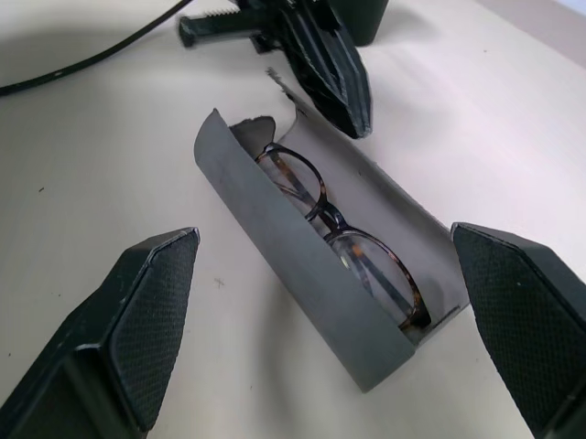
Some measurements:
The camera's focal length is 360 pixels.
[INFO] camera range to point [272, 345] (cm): 16.2
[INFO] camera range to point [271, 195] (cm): 17.2
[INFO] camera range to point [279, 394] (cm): 14.9
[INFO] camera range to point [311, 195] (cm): 22.8
